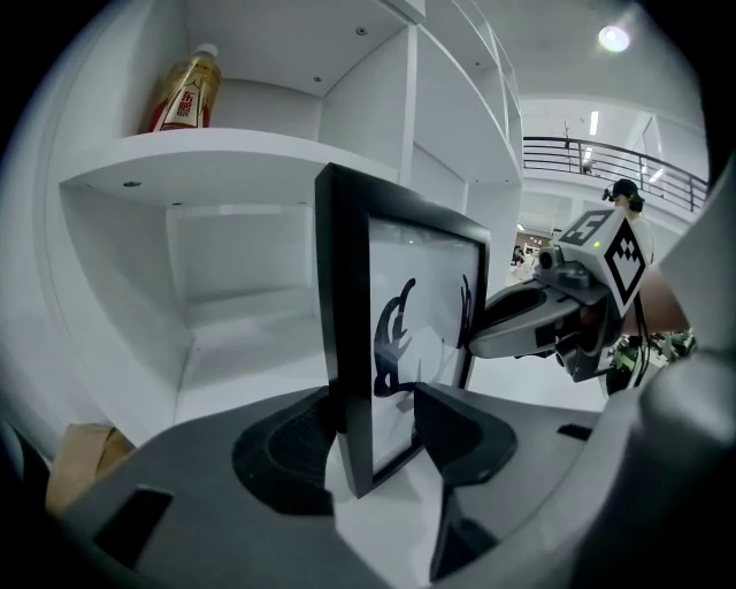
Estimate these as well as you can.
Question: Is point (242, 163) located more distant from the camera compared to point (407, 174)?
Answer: Nope.

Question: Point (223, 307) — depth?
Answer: 10.5 inches.

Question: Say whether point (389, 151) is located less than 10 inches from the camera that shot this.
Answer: Yep.

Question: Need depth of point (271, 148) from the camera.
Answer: 3.0 inches.

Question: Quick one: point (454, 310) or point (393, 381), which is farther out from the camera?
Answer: Point (454, 310).

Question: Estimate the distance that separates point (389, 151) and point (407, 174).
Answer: 1.3 inches.

